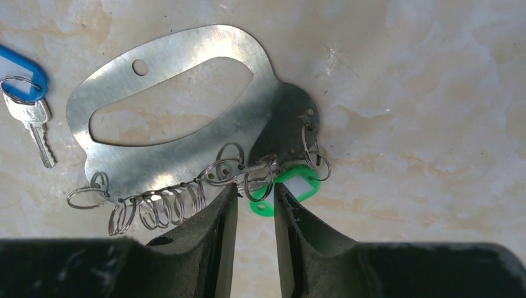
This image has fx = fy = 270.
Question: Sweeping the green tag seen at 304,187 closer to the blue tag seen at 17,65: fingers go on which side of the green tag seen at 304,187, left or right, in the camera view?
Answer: Right.

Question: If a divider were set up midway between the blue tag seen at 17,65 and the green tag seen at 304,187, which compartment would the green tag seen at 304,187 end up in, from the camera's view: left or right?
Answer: Right.

